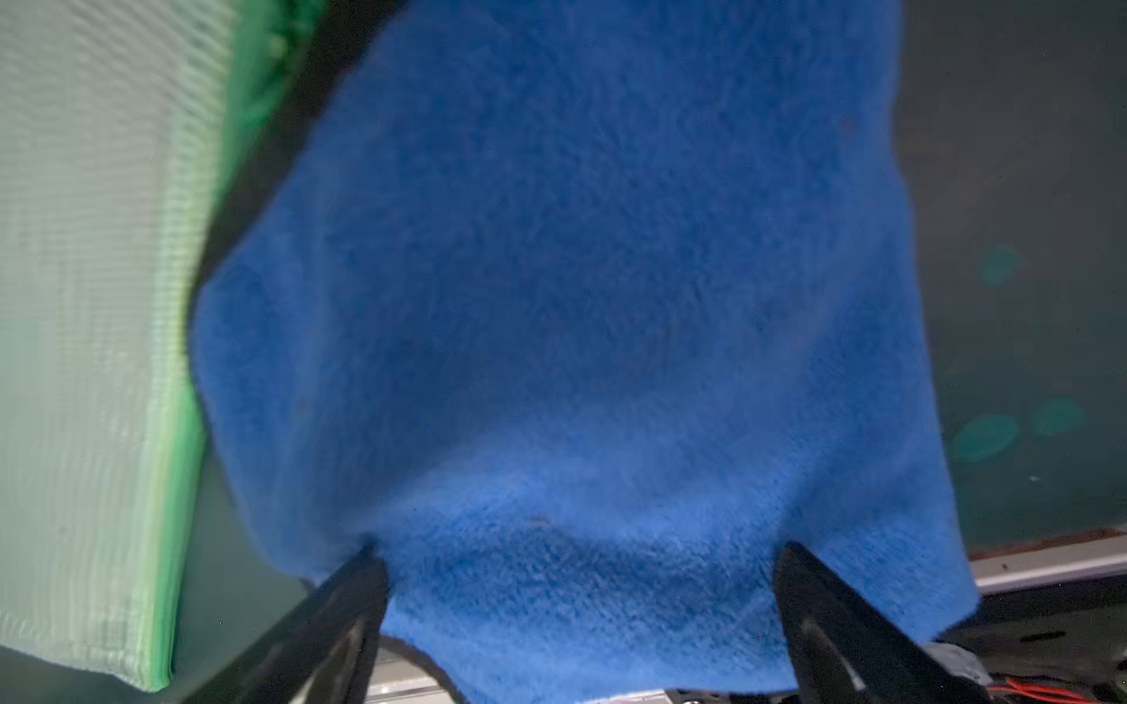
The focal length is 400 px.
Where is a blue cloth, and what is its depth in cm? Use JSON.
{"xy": [624, 392], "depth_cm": 8.0}
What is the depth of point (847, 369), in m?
0.086
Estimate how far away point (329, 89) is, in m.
0.070
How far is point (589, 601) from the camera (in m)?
0.094
